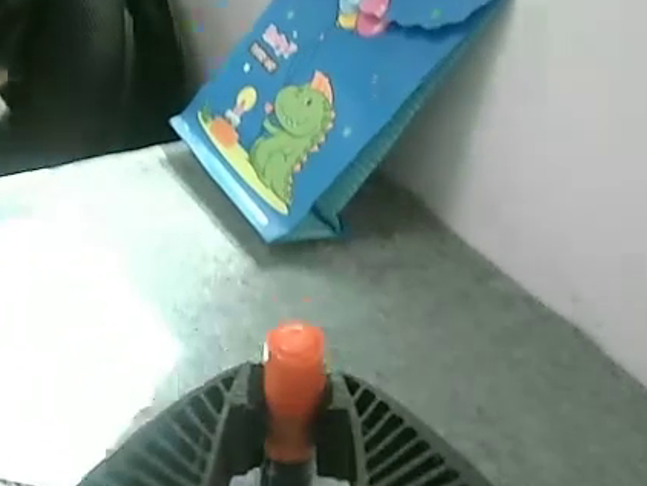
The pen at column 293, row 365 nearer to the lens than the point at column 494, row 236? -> yes
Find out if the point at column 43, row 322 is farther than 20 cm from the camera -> yes
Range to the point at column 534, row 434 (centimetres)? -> approximately 44.7 cm
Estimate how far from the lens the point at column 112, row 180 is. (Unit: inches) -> approximately 24.1 in
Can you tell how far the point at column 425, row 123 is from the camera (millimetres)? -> approximately 607 mm
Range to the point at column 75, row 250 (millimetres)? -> approximately 533 mm
